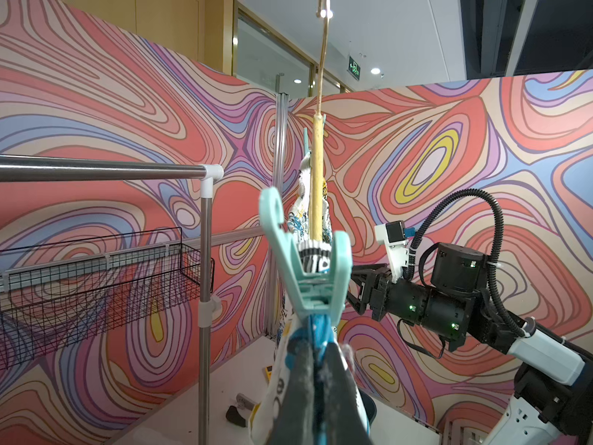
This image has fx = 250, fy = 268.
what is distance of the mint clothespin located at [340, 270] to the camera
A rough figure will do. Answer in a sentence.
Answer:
The range from the camera to the mint clothespin located at [340, 270] is 0.09 m.
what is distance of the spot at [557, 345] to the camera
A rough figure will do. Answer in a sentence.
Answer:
The range from the camera to the spot at [557, 345] is 0.35 m.
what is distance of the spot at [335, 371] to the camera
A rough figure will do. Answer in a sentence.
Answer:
The range from the camera to the spot at [335, 371] is 0.08 m.
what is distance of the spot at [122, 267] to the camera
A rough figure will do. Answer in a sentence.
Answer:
The range from the camera to the spot at [122, 267] is 0.67 m.
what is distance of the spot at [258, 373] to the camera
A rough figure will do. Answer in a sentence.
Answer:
The range from the camera to the spot at [258, 373] is 0.91 m.
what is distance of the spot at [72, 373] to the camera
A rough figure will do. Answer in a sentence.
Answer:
The range from the camera to the spot at [72, 373] is 0.62 m.
